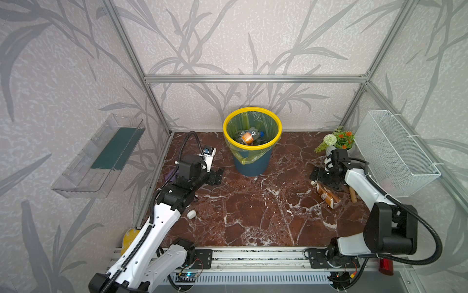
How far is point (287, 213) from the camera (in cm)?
87.7
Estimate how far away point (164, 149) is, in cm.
120.2
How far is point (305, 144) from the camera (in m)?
1.174
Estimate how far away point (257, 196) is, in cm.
93.7
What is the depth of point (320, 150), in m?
1.013
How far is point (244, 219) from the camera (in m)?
0.862
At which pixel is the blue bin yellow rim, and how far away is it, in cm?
(250, 160), 82.5 cm
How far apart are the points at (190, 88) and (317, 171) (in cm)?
81.6
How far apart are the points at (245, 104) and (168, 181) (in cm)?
72.8
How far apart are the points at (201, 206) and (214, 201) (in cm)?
6.8
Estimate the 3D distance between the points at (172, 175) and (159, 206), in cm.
10.1
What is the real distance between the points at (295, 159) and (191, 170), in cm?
72.0
